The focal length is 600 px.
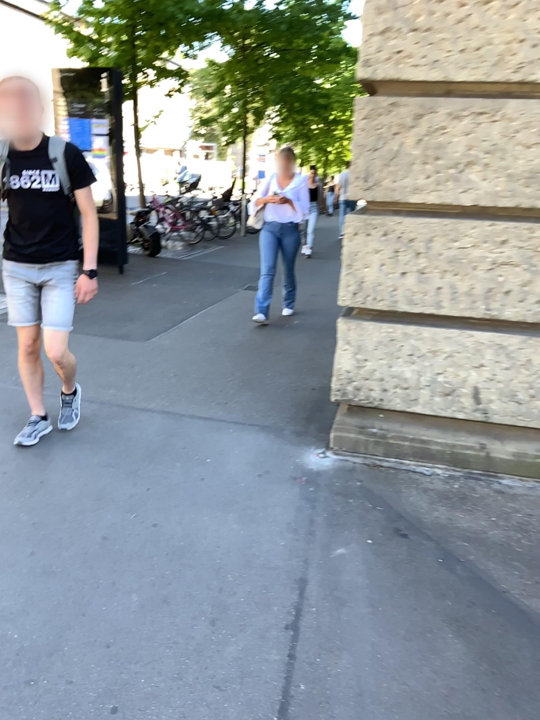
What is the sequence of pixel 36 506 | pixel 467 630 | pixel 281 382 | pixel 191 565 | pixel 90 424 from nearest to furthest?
pixel 467 630 < pixel 191 565 < pixel 36 506 < pixel 90 424 < pixel 281 382

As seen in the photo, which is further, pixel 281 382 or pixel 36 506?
pixel 281 382

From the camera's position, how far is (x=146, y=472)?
2.87 metres

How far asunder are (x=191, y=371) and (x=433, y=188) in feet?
7.38

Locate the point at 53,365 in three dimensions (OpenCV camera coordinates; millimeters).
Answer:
(-1117, 40, 3094)

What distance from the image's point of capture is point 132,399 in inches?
147

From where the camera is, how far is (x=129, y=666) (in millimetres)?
1754

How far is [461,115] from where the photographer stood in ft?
8.58

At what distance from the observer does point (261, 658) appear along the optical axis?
5.98 ft

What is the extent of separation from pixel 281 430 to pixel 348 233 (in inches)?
47.2

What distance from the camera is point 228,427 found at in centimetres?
344

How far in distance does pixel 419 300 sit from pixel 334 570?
1325 mm

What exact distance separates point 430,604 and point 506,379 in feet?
4.02

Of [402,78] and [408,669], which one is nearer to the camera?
[408,669]

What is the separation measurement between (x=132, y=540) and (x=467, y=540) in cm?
136

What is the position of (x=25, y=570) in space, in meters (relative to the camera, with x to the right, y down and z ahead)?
(-0.87, 0.75, 2.13)

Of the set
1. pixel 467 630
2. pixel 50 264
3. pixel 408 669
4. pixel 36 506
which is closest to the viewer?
pixel 408 669

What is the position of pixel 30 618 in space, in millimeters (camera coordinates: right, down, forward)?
(-763, 829, 1915)

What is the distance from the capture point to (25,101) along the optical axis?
8.59ft

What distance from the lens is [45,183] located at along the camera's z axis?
2.76 m

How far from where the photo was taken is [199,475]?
288 cm

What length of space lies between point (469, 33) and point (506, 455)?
1.93 metres

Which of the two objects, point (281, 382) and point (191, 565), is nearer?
point (191, 565)
